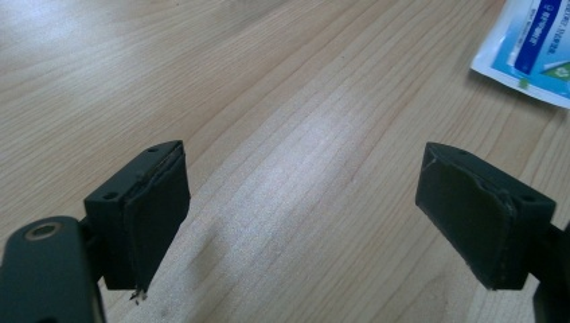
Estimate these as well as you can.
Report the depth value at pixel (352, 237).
12.8 centimeters.
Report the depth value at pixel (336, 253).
12.4 centimeters.
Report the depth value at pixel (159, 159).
8.6 centimeters.
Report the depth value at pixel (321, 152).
14.8 centimeters.
